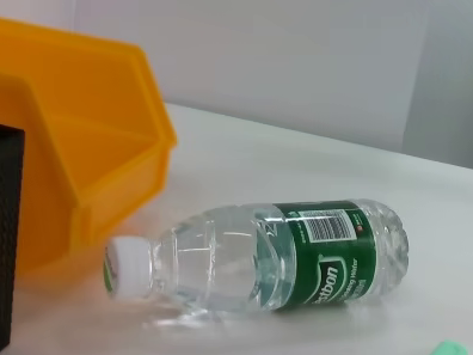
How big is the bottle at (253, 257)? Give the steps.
Actual size ≈ 18.1 cm
Opposite edges: (104, 264), (408, 251)
Size in the image = √((408 - 104)² + (264 - 251)²) = 304 px
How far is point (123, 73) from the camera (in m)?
0.497
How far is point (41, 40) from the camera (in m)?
0.510
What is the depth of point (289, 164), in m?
0.695
